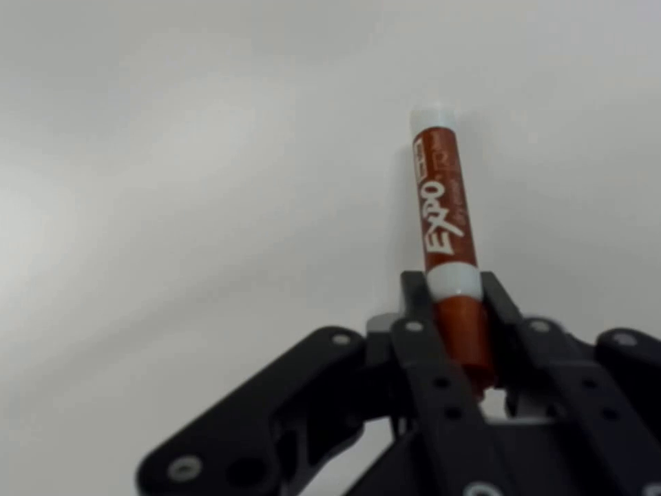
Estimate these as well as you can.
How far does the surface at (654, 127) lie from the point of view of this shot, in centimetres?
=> 27.1 centimetres
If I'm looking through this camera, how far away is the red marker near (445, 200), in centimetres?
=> 17.9 centimetres
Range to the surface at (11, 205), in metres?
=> 0.215 metres
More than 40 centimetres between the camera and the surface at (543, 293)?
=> No
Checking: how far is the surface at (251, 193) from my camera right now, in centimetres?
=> 23.3 centimetres
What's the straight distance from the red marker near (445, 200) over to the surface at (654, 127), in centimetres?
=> 17.2 centimetres
